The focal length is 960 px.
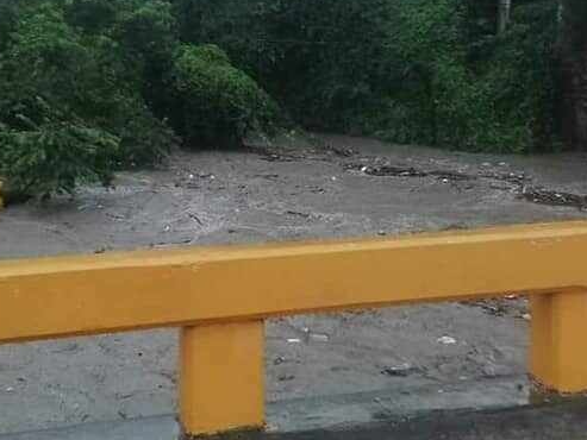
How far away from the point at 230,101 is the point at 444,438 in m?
22.9

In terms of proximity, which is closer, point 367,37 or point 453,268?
point 453,268

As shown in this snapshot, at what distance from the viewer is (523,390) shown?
407cm

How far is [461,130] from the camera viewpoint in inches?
1095

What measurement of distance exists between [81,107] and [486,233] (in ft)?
52.3

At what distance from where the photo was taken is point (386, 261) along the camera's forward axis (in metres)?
3.53

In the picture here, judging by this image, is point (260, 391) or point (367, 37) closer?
point (260, 391)

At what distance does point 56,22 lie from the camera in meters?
19.5

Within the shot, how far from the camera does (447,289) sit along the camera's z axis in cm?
359

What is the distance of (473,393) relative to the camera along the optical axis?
407cm

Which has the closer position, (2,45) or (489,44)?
(2,45)

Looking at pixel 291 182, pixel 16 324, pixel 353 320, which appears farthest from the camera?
pixel 291 182

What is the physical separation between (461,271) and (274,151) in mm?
22825

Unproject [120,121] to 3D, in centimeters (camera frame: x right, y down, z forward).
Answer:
(-367, -208, 2017)

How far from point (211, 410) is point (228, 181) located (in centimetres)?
1685

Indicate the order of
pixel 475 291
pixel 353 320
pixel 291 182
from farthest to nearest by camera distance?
pixel 291 182, pixel 353 320, pixel 475 291

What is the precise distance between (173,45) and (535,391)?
2316 cm

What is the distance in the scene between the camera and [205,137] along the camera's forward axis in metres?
27.0

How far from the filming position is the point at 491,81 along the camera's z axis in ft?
89.9

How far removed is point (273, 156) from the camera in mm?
25248

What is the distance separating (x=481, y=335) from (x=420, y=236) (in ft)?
17.4

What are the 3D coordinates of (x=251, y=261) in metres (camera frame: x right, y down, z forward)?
(-0.15, 0.14, 3.33)

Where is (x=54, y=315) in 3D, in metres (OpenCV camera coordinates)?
(-0.78, 0.31, 3.12)
